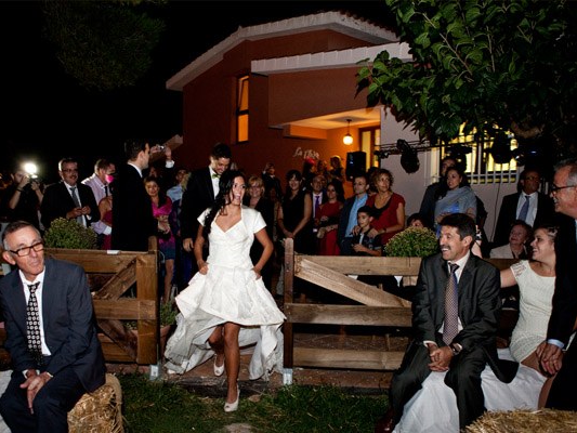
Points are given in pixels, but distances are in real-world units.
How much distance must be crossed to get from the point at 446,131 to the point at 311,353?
8.71ft

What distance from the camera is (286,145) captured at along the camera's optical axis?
16437 mm

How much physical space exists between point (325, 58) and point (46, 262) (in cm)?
1024

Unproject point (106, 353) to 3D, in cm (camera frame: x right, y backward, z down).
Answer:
(-197, -554, 148)

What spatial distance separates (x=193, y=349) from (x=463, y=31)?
13.8 ft

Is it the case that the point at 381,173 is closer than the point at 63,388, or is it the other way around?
the point at 63,388

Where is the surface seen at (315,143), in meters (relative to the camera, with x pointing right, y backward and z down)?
(0.88, -16.64, -2.38)

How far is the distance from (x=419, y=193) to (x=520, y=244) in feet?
17.3

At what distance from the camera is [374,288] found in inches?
208

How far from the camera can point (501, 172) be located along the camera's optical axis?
395 inches

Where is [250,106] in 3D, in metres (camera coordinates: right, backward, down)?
(-1.25, -16.90, -3.63)

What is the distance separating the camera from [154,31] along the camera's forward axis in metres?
6.12

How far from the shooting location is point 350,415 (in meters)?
4.82

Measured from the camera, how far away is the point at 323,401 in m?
5.06

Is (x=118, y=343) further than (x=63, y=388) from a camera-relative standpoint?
Yes

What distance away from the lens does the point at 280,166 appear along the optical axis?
16593mm

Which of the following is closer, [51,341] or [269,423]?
[51,341]

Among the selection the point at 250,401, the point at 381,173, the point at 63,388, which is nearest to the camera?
the point at 63,388

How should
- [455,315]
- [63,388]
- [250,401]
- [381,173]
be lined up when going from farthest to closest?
1. [381,173]
2. [250,401]
3. [455,315]
4. [63,388]

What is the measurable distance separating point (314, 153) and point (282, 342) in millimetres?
11131

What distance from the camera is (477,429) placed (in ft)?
8.83

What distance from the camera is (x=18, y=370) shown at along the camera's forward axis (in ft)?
12.3

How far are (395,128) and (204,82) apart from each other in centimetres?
1050
